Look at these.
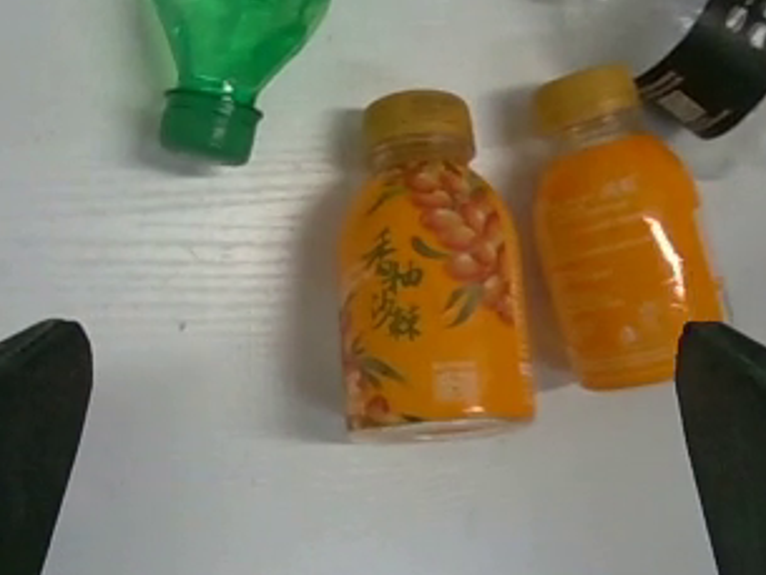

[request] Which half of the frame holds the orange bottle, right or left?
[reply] right
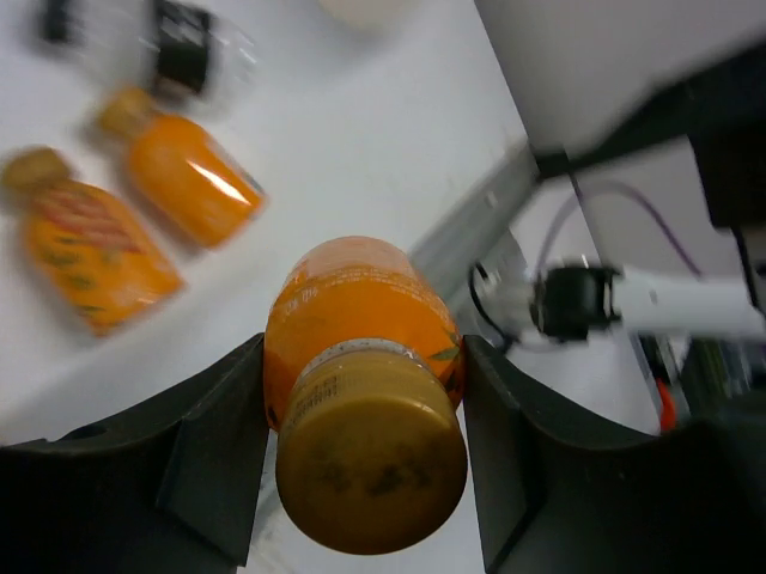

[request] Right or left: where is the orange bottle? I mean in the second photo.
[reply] left
